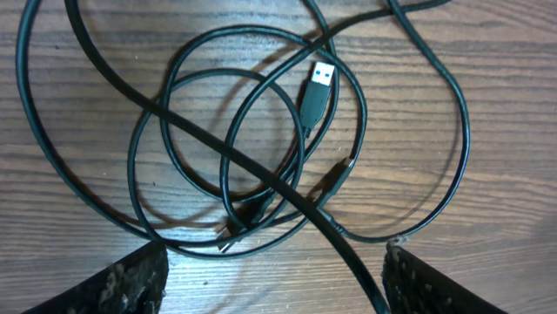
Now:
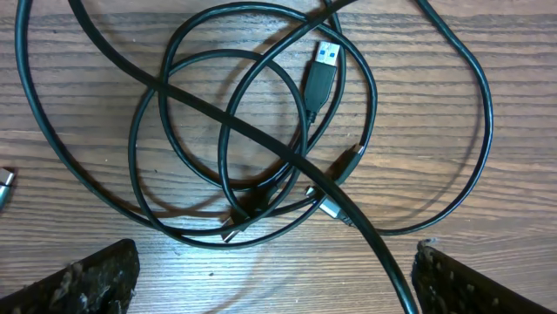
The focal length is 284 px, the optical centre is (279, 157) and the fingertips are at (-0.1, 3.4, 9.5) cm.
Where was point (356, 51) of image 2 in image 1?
[349, 72]
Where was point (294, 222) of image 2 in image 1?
[289, 232]
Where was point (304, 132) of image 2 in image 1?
[300, 149]
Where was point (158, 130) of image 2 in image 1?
[158, 144]
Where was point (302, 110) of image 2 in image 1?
[299, 127]
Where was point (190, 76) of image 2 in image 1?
[191, 92]
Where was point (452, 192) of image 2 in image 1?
[433, 201]
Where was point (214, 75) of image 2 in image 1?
[214, 92]
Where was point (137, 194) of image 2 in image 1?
[135, 207]
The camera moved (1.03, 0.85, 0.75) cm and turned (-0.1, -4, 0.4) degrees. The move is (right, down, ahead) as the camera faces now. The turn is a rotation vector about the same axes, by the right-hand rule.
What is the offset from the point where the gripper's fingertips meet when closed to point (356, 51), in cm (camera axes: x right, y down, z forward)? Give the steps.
Match in image 1: (349, 72)
Lens distortion: small
Without the rotation = (349, 72) rotated by (0.1, 4, -0.4) degrees = (370, 69)
Shift in y = 69 - 51 = 18 px
Pixels from centre = 69 - 157 = -88 px
Depth = (focal length * move down - pixels from centre * move ahead) / shift = (284 * 0.85 - (-88) * 0.75) / 18 = (241.4 - (-66)) / 18 = 307.4 / 18 = 17.1 cm
Right of the camera = (x - centre x) * depth / focal length = (356 - 279) * 17.1 / 284 = 4.6 cm
Down from the camera = (y - centre y) * depth / focal length = (51 - 157) * 17.1 / 284 = -6.4 cm
From the fingertips = (right, down, depth) - fingertips = (4.6, -6.4, 17.1) - (-0.1, 3.4, 9.5) = (4.7, -9.8, 7.6) cm
Between the fingers? no
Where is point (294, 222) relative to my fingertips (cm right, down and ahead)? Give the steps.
Match in image 1: (289, 232)
Lens distortion: small
Without the rotation = (289, 232) rotated by (0.1, 4, -0.4) degrees = (309, 232)
Shift in x = 309 - 294 = 15 px
Pixels from centre = 309 - 279 = 30 px
Depth = (focal length * move right - pixels from centre * move ahead) / shift = (284 * 1.03 - 30 * 0.75) / 15 = (292.52 - 22.5) / 15 = 270.02 / 15 = 18.0 cm
Right of the camera = (x - centre x) * depth / focal length = (294 - 279) * 18.0 / 284 = 1.0 cm
Down from the camera = (y - centre y) * depth / focal length = (222 - 157) * 18.0 / 284 = 4.1 cm
From the fingertips = (right, down, depth) - fingertips = (1.0, 4.1, 18.0) - (-0.1, 3.4, 9.5) = (1.1, 0.7, 8.5) cm
Between the fingers? no
